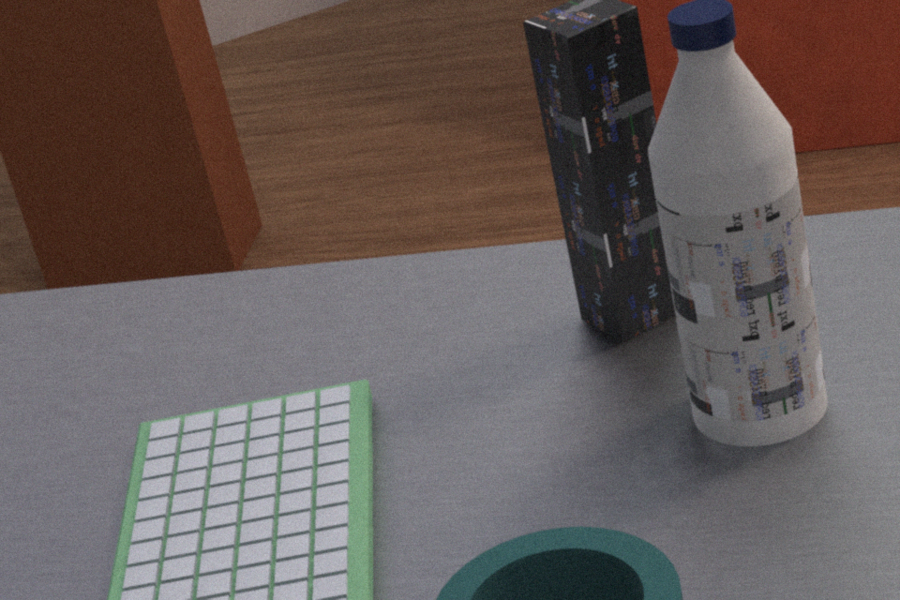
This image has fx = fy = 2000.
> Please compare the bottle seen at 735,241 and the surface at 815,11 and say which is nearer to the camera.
the bottle seen at 735,241
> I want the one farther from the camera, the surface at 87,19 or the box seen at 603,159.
the surface at 87,19
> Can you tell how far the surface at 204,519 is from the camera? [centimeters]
~101.0 cm
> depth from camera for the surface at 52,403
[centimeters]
~117.4 cm
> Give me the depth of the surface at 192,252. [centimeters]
~289.0 cm
